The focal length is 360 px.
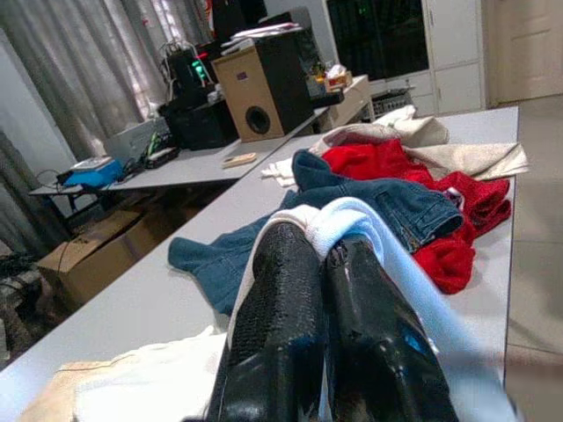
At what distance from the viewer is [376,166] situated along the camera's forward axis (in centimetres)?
62.7

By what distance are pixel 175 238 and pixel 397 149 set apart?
1.526 feet

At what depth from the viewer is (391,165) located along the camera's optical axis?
0.651m

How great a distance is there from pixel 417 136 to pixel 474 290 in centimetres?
43.3

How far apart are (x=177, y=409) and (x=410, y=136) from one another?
617 millimetres

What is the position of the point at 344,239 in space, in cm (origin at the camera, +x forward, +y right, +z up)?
(8.2, 1.4, -0.7)

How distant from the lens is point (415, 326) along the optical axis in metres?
0.062

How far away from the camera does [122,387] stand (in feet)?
1.121

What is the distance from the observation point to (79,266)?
1.293 m

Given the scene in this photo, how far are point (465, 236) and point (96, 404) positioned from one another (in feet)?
1.573

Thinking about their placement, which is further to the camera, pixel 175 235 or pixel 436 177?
pixel 175 235

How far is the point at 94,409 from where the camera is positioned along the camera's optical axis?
1.075ft

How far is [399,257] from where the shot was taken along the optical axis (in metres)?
0.107

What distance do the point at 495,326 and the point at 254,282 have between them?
405 millimetres

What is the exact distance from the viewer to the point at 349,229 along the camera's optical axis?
85 mm

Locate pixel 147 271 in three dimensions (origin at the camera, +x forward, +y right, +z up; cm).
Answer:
(73.8, -28.1, -12.5)

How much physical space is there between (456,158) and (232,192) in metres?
0.556

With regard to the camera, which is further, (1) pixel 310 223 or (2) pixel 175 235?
(2) pixel 175 235

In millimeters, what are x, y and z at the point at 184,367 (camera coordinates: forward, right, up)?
(359, -99, -159)

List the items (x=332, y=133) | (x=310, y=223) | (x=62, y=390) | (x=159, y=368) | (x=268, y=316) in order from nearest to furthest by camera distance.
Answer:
1. (x=268, y=316)
2. (x=310, y=223)
3. (x=159, y=368)
4. (x=62, y=390)
5. (x=332, y=133)

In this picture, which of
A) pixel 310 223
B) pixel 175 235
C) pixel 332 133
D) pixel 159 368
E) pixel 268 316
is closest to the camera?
pixel 268 316

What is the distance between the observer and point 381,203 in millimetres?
518

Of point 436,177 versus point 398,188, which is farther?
point 436,177
